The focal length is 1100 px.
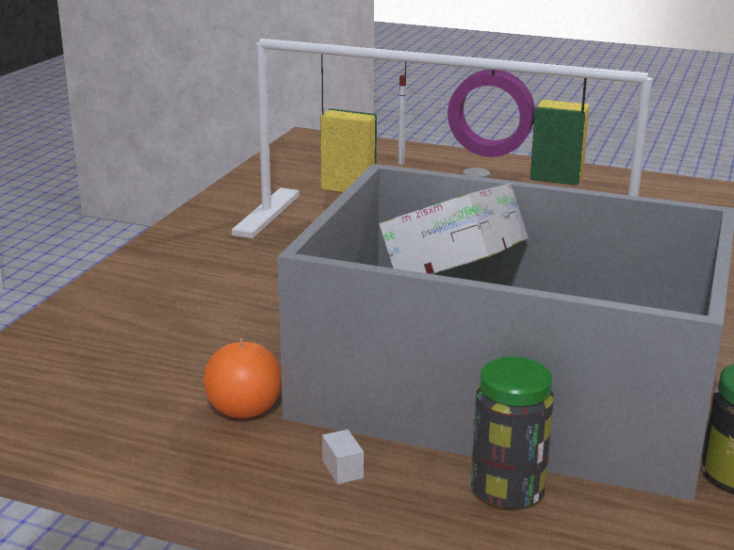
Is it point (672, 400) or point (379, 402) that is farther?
point (379, 402)

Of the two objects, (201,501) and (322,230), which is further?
(322,230)

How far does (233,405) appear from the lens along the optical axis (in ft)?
3.33

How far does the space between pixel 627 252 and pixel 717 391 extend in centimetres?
22.7

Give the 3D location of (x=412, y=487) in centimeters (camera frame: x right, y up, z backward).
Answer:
(3.9, -18.4, -94.8)

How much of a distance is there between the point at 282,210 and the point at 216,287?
9.57 inches

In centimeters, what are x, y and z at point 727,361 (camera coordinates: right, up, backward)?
(37.9, -9.0, -114.9)

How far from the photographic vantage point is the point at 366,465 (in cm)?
97.7

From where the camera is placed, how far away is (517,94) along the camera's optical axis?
4.321 feet

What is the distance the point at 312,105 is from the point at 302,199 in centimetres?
136.2

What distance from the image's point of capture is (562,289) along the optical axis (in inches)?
45.93

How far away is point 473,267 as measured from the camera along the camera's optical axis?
119.1 cm

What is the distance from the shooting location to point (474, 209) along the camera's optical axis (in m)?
0.99

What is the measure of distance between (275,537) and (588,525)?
25.7 cm

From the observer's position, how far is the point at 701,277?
111.0 centimetres

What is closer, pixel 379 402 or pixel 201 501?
pixel 201 501

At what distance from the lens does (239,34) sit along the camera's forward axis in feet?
9.42
